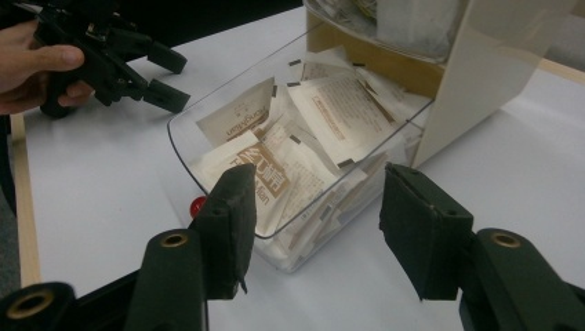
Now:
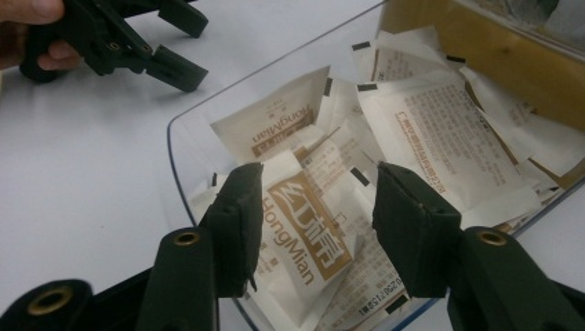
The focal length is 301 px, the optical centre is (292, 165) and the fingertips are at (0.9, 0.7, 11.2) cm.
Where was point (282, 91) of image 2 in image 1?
[243, 96]
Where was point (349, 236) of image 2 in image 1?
[289, 173]
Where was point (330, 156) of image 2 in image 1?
[278, 133]
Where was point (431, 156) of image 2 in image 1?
[335, 120]
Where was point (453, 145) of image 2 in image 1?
[348, 112]
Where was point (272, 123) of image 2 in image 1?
[239, 120]
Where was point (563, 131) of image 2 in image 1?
[421, 99]
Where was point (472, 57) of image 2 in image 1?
[370, 62]
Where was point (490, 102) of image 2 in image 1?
[379, 88]
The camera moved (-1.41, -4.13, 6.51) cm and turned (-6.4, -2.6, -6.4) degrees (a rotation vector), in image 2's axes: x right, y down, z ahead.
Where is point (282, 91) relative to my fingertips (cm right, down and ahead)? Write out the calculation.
In image 1: (243, 96)
Lens distortion: small
Corrected for the turn = (243, 96) rotated by (6.4, 2.6, 6.4) degrees = (266, 56)
Disparity in y = 56 − 91 = -35 px
Pixels from centre = 56 − 165 = -109 px
Depth = (focal length × move down − pixels from centre × move ahead) ÷ disparity = (301 × (-4.13) − (-109) × 6.51) ÷ (-35) = (-1243.13 − (-709.59)) ÷ (-35) = -533.54 ÷ (-35) = 15.2 cm
Right of the camera = (x − centre x) × depth ÷ focal length = (282 − 292) × 15.2 ÷ 301 = -0.5 cm
Down from the camera = (y − centre y) × depth ÷ focal length = (91 − 165) × 15.2 ÷ 301 = -3.7 cm
From the fingertips = (right, down, depth) − fingertips = (-0.5, -3.7, 15.2) − (0.9, 0.7, 11.2) = (-1.4, -4.4, 4.0) cm
Would the fingertips close on that exact spot? no
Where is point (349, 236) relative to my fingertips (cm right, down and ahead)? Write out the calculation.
In image 1: (289, 173)
Lens distortion: small
Corrected for the turn = (289, 173) rotated by (6.4, 2.6, 6.4) degrees = (304, 140)
Disparity in y = 140 − 236 = -96 px
Pixels from centre = 140 − 165 = -25 px
Depth = (focal length × move down − pixels from centre × move ahead) ÷ disparity = (301 × (-4.13) − (-25) × 6.51) ÷ (-96) = (-1243.13 − (-162.75)) ÷ (-96) = -1080.38 ÷ (-96) = 11.3 cm
Right of the camera = (x − centre x) × depth ÷ focal length = (349 − 292) × 11.3 ÷ 301 = 2.1 cm
Down from the camera = (y − centre y) × depth ÷ focal length = (236 − 165) × 11.3 ÷ 301 = 2.7 cm
From the fingertips = (right, down, depth) − fingertips = (2.1, 2.7, 11.3) − (0.9, 0.7, 11.2) = (1.2, 2.0, 0.1) cm
Would the fingertips close on that exact spot? no
